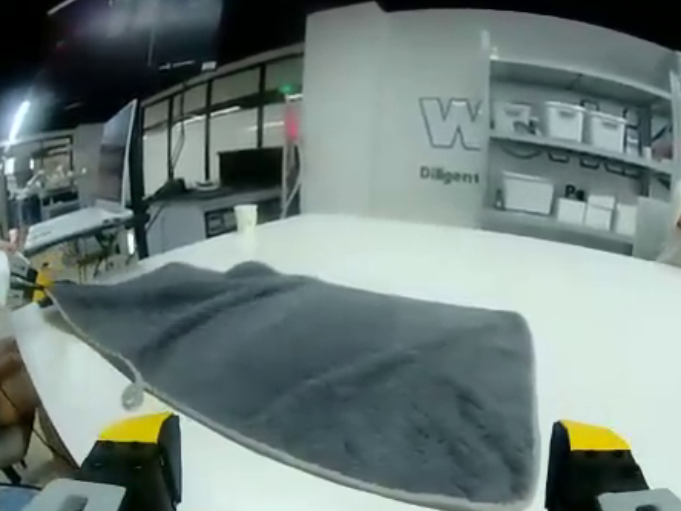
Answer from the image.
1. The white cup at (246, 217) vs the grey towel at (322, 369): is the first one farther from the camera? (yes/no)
yes
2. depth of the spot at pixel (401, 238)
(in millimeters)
Maybe 930mm.
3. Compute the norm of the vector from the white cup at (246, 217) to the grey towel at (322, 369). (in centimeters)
Close to 72.4cm.
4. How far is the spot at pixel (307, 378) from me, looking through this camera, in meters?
About 0.299m from the camera.
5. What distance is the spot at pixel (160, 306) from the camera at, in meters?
Close to 0.444m.
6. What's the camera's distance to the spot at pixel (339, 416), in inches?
I'd say 9.7in.
